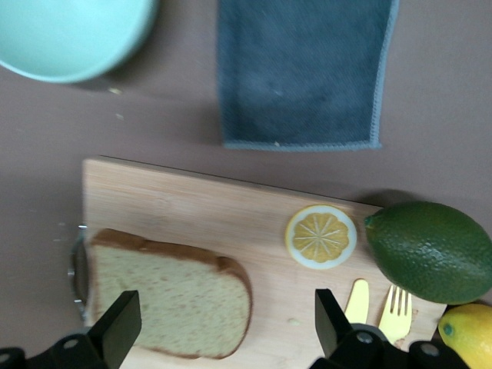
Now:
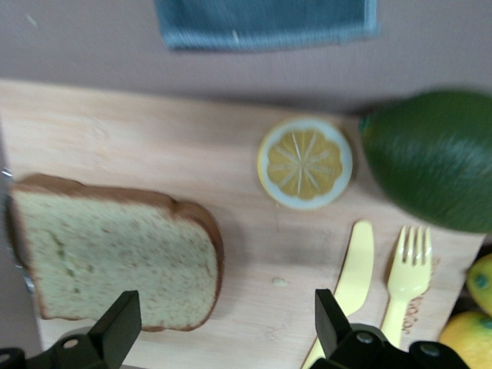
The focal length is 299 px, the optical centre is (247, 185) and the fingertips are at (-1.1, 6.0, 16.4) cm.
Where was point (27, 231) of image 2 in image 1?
[99, 275]
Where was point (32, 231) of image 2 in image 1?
[103, 276]
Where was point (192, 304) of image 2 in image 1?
[225, 337]
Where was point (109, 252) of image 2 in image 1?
[163, 295]
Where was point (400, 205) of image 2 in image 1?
[391, 278]
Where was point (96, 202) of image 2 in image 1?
[159, 257]
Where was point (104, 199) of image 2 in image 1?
[166, 256]
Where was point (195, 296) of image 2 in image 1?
[228, 332]
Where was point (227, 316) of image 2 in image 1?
[249, 347]
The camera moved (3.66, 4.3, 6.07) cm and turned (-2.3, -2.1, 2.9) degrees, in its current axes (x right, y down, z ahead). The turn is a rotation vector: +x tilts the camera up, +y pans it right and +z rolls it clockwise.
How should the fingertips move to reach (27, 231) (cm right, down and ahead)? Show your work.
Same point in image 1: (99, 275)
Lens distortion: small
Without the rotation = (99, 275) rotated by (2.3, 2.1, -2.9) degrees = (118, 268)
Parallax in x = 118 - 27 = 91 px
Pixels from centre = 118 - 247 = -129 px
Depth = (focal length · move right - pixels from centre · move ahead) / parallax = (299 · 3.66 - (-129) · 6.07) / 91 = (1094.34 - (-783.03)) / 91 = 1877.37 / 91 = 20.6 cm
Right of the camera ≈ -15.4 cm
Down from the camera ≈ 3.2 cm
From the fingertips = (right, down, depth) - fingertips = (-15.4, 3.2, 20.6) - (-1.1, 6.0, 16.4) = (-14.3, -2.8, 4.2) cm
Is that point where the fingertips would close? no
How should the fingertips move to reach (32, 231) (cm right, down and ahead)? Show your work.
Same point in image 1: (103, 276)
Lens distortion: small
Without the rotation = (103, 276) rotated by (2.3, 2.1, -2.9) degrees = (122, 268)
Parallax in x = 122 - 32 = 90 px
Pixels from centre = 122 - 247 = -125 px
Depth = (focal length · move right - pixels from centre · move ahead) / parallax = (299 · 3.66 - (-125) · 6.07) / 90 = (1094.34 - (-758.75)) / 90 = 1853.09 / 90 = 20.6 cm
Right of the camera ≈ -15.0 cm
Down from the camera ≈ 3.2 cm
From the fingertips = (right, down, depth) - fingertips = (-15.0, 3.2, 20.6) - (-1.1, 6.0, 16.4) = (-13.9, -2.8, 4.2) cm
Is that point where the fingertips would close? no
